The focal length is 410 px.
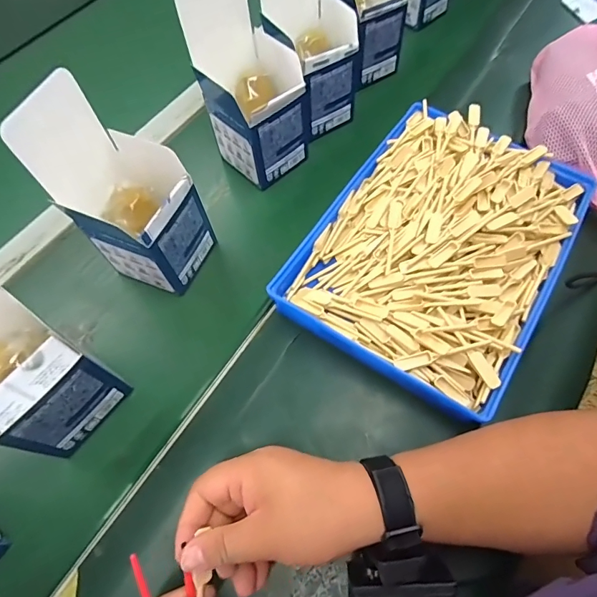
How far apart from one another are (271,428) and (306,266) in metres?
0.16

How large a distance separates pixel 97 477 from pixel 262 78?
1.454ft

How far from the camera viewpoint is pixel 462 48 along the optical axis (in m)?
0.65

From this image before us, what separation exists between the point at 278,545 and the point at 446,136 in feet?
1.44

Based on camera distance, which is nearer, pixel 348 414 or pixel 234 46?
pixel 348 414

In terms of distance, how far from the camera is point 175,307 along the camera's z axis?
1.483ft

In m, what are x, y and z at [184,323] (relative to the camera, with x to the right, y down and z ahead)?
(-0.120, 0.029, 0.447)

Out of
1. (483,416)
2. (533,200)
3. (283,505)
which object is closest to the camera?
(283,505)

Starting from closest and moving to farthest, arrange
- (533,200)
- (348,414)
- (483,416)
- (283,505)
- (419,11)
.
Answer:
(283,505) → (483,416) → (348,414) → (533,200) → (419,11)

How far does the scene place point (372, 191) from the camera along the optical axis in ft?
1.50

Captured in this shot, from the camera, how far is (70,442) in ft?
1.21

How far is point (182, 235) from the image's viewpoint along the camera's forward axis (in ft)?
1.35

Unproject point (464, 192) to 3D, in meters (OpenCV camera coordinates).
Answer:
(0.176, -0.111, 0.423)

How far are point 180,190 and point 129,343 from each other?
0.17 meters

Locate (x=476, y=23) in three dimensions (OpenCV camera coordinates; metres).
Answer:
(0.287, -0.437, 0.654)

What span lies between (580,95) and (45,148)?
565mm

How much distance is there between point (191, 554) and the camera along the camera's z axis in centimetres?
26.0

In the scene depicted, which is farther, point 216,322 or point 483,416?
point 216,322

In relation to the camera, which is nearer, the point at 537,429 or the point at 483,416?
the point at 537,429

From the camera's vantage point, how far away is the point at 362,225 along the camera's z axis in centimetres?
44.9

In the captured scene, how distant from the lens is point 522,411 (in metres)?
0.37

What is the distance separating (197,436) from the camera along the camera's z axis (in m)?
0.37

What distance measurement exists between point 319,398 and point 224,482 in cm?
14.0
